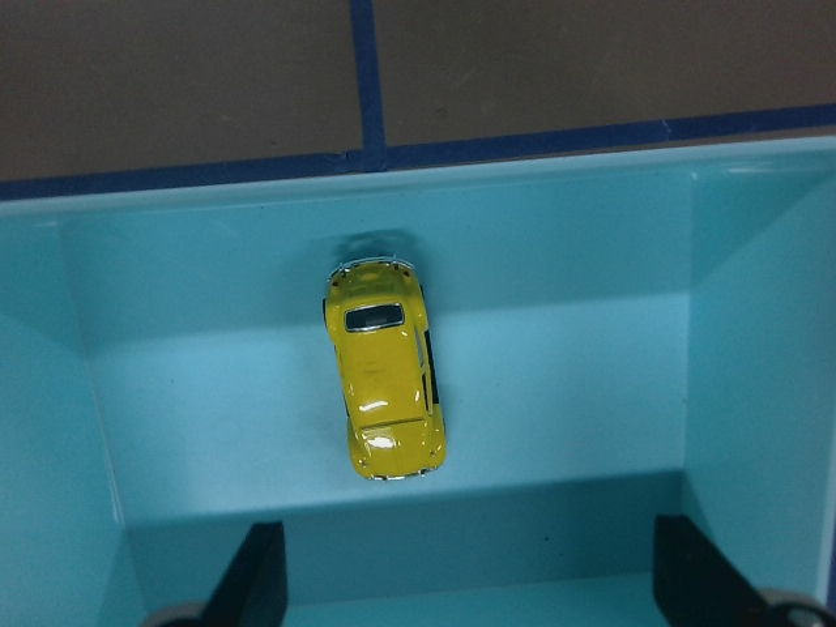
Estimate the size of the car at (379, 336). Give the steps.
Real span: about 10.3 cm
Endpoints: (365, 259), (405, 476)
Span in the image = sqrt((405 - 365)^2 + (476 - 259)^2) = 221 px
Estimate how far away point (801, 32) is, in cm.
26.9
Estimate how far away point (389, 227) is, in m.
0.277
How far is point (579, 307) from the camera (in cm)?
29.2
